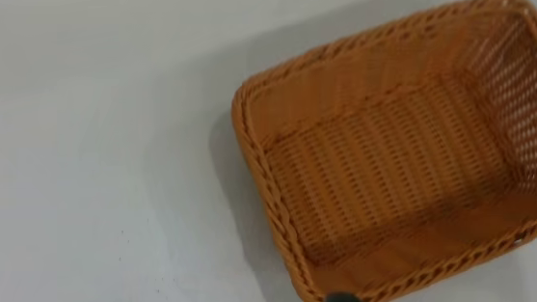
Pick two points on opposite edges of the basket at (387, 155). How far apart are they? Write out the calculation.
Physical span ≈ 21.3 cm
Edge pixels: (372, 29), (462, 271)
Span in pixels = √((462 − 372)² + (271 − 29)²) = 258 px
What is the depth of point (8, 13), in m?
0.533
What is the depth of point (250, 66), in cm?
56.5
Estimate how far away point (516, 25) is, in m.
0.517
